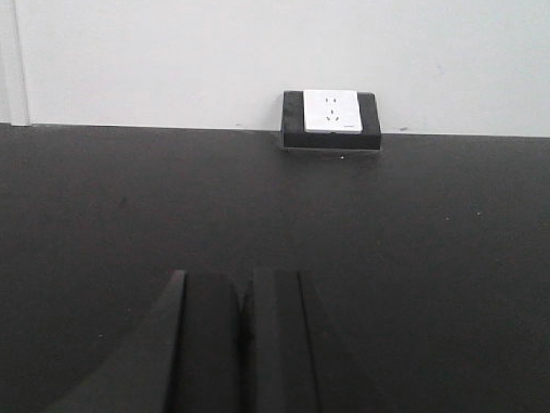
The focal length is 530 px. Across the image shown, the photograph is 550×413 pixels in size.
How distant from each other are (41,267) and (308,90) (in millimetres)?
520

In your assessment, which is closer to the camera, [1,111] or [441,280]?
[441,280]

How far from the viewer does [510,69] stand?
86.1 cm

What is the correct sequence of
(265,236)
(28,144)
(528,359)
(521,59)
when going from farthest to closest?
1. (521,59)
2. (28,144)
3. (265,236)
4. (528,359)

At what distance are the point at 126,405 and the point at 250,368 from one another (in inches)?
0.83

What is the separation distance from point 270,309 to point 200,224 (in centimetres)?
47.2

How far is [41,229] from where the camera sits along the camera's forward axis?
1.771ft

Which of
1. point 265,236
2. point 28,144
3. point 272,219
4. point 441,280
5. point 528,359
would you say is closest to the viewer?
point 528,359

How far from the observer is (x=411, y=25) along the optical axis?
826mm

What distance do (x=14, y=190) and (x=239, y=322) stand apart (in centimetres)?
60.8

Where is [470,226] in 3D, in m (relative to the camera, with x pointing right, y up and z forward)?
(0.210, -0.020, 0.598)

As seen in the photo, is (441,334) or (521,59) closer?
(441,334)

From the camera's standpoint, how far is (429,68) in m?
0.857

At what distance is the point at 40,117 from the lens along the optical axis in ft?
2.863

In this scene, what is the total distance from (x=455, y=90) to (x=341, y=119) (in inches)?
8.01

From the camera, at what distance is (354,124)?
814 millimetres

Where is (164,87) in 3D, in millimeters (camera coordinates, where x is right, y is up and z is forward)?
(-181, 195, 856)

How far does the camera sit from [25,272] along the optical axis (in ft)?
1.534

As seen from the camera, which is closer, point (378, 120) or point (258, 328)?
point (258, 328)

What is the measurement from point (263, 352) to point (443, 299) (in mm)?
408

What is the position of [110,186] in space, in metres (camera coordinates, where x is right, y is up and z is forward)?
(-0.201, 0.024, 0.646)

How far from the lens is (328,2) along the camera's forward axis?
2.648 feet

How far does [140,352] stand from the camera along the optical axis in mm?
88
